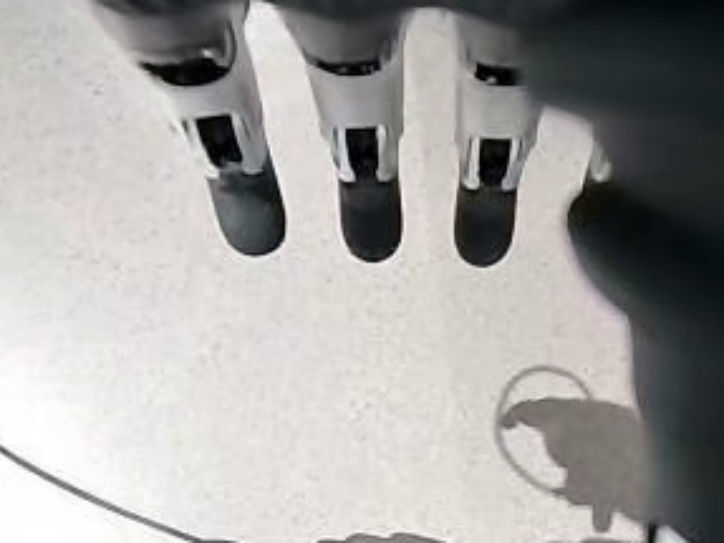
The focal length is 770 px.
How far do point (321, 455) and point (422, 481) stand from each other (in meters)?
0.096

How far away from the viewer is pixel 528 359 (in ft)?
2.425

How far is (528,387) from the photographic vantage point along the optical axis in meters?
0.730

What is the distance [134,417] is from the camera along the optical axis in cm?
63.5

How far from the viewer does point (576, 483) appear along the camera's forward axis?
707 mm

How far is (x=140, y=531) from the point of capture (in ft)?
1.966

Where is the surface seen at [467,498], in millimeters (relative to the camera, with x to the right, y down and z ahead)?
(98, 205, 679)

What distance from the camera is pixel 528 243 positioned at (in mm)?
784

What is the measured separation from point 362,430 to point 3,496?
0.953ft

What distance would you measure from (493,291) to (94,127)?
0.372m

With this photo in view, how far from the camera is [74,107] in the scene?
2.335ft

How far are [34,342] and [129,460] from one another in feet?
0.391

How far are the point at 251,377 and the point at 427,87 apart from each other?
0.343m

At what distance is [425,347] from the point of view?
72.1 cm

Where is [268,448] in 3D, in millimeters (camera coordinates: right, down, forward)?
(-81, 149, 651)

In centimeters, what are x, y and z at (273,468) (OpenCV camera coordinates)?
(-7.6, 16.6, 64.6)

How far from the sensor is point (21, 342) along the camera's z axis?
642mm

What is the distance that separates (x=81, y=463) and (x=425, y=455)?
289 mm
